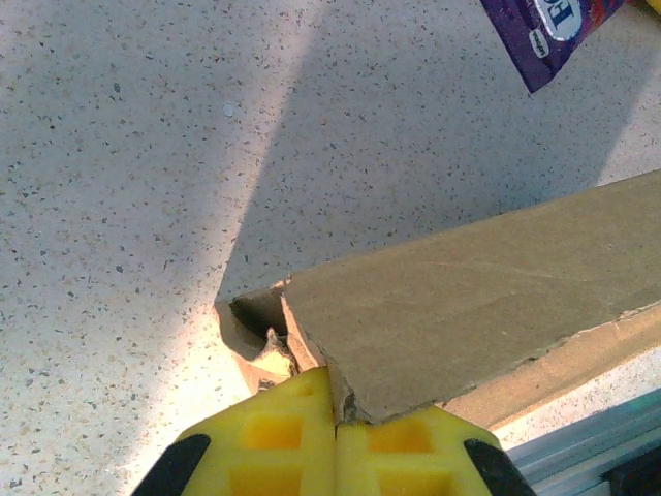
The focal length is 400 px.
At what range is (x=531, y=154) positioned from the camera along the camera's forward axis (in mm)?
341

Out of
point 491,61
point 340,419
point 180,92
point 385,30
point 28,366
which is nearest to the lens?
point 340,419

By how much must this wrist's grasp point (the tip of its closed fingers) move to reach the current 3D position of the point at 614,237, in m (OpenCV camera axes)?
(0.081, -0.037, 0.023)

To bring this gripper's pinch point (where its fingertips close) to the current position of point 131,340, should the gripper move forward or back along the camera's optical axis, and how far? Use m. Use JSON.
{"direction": "forward", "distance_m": 0.139}

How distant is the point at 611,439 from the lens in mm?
368

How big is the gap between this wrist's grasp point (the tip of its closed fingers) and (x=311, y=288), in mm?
25

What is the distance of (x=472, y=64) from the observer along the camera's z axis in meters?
0.321

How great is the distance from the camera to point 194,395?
0.798ft

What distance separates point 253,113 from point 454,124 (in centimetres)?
15.7

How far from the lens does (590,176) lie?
365mm

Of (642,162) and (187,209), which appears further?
(642,162)

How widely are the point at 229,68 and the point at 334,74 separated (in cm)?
7.1

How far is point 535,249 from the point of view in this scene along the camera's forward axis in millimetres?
109

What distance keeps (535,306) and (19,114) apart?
0.262 metres

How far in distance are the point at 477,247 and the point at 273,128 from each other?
189 mm

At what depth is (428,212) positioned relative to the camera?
0.303m

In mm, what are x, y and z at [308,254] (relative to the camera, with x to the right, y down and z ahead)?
(-15, 5, 270)

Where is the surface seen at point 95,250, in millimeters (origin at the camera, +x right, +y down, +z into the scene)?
(-133, 2, 226)

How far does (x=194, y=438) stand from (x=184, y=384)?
0.198 m

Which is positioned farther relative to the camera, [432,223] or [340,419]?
[432,223]

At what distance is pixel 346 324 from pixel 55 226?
0.207 m

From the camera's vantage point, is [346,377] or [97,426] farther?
[97,426]

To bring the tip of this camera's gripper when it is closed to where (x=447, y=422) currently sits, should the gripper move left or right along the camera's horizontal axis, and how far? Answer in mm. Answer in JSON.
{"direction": "right", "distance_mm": 18}

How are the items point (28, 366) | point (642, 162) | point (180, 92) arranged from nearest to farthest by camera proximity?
point (28, 366) < point (180, 92) < point (642, 162)

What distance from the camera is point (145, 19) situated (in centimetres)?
23.7

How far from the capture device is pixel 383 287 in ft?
0.314

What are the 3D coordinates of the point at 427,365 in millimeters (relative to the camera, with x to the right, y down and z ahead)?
(18, 22, 77)
